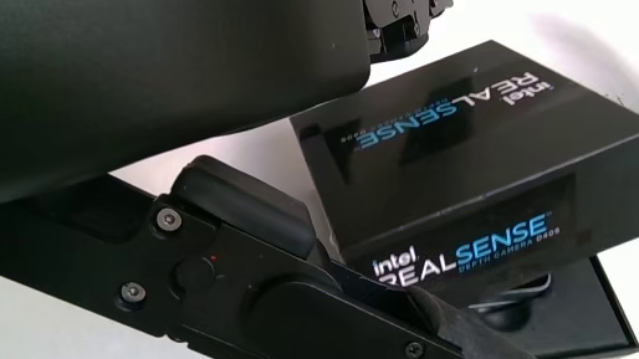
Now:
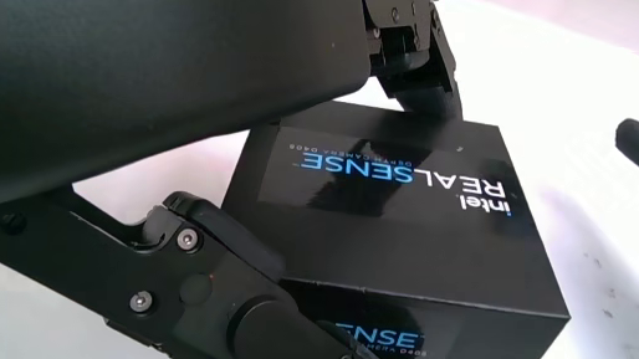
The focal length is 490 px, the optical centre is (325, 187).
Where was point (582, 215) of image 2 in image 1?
[600, 49]
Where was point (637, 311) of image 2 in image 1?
out of view
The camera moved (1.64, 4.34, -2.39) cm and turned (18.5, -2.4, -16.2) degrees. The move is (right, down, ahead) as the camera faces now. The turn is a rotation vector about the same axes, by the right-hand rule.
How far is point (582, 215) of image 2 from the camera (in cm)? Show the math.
Same point in image 1: (600, 49)
Lens distortion: small
Without the rotation = (600, 49) rotated by (-18.5, 2.4, 16.2) degrees = (630, 293)
Parallax in y = 293 - 215 = 78 px
Pixels from centre = 293 - 187 = 106 px
Depth = (focal length * move down - pixels from centre * move ahead) / parallax = (490 * 4.34 - 106 * (-2.39)) / 78 = (2126.6 - (-253.34)) / 78 = 2379.94 / 78 = 30.5 cm
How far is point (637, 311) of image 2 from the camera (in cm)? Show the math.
Same point in image 1: out of view, so can't triangulate
Estimated depth ~ 26.8 cm
